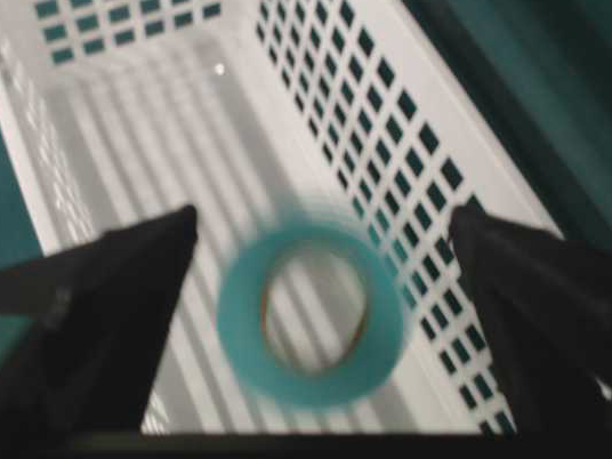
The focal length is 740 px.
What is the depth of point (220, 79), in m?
0.388
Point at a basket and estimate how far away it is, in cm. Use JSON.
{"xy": [226, 62], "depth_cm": 39.4}
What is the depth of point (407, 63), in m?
0.261
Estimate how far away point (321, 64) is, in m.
0.322
